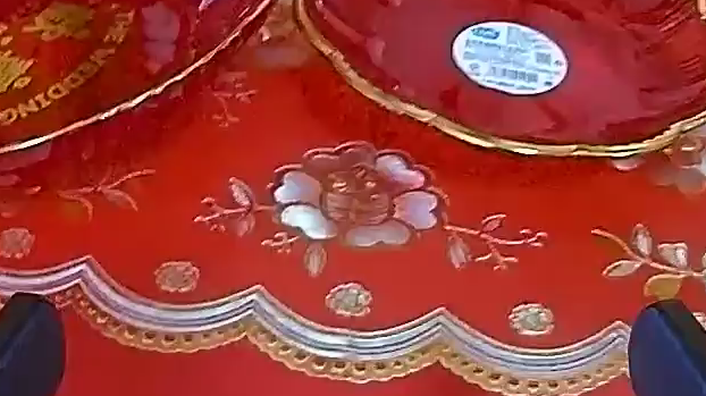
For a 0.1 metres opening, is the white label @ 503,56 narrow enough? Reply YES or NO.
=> YES
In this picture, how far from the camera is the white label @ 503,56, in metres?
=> About 0.258 metres.
